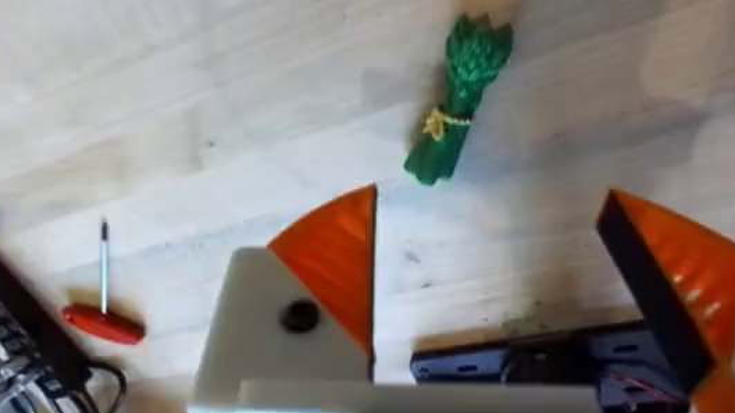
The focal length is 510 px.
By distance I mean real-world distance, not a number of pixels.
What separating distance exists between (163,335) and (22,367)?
0.144m

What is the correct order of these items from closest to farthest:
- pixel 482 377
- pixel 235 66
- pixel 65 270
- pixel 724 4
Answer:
pixel 724 4
pixel 235 66
pixel 482 377
pixel 65 270

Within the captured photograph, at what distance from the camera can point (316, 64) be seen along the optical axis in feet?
1.026

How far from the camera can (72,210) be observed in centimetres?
39.5

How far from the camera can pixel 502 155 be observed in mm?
308

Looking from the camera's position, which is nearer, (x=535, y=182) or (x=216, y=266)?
(x=535, y=182)

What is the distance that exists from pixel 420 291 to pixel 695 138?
0.189 meters

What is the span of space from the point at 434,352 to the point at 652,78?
226mm

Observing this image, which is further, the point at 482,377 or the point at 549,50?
the point at 482,377

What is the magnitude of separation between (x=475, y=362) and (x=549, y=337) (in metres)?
0.054

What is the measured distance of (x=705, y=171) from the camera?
28.7cm

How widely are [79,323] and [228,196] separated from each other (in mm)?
198

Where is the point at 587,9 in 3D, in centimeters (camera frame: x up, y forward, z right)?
(10.5, 27.2, 11.7)

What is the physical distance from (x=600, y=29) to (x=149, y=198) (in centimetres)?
31.7

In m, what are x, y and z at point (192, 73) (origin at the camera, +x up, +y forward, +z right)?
(0.087, 0.332, -0.115)

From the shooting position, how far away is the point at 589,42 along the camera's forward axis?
276mm

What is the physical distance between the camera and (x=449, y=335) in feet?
1.198

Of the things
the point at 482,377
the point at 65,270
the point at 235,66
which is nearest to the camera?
the point at 235,66

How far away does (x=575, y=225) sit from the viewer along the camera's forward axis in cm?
31.4

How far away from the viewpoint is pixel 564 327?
13.50 inches

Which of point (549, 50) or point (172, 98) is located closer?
point (549, 50)

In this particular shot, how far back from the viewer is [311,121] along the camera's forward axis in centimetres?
32.6

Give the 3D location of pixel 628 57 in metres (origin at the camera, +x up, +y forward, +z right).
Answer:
(0.080, 0.275, 0.141)
